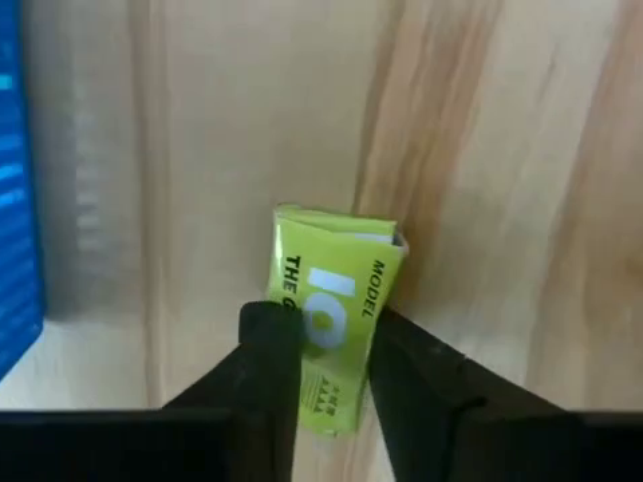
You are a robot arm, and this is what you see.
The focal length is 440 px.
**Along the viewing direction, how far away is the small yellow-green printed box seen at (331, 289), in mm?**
Its depth is about 94 mm.

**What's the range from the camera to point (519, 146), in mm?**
111 mm from the camera.

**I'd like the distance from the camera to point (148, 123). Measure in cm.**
Maybe 12.0 cm.

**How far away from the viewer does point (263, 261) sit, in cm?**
The depth is 12.7 cm.

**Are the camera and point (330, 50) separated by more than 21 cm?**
no

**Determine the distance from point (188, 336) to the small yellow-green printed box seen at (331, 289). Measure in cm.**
6.5 cm

